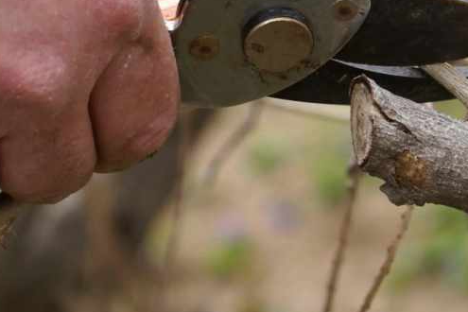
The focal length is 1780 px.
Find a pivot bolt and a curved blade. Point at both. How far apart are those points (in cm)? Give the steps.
Pivot bolt: at (277, 43), depth ≈ 48.1 cm
Curved blade: at (427, 22), depth ≈ 48.1 cm
Offset across the image ≈ 4.1 cm
Depth offset = 48.1 − 48.1 = 0.0 cm
Straight-line distance = √(offset across the image² + depth offset²) = √(4.1² + 0.0²) = 4.1 cm
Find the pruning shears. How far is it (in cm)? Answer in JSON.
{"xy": [305, 15], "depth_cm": 47.8}
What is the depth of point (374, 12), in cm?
48.1
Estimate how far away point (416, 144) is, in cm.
41.5
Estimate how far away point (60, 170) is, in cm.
46.8
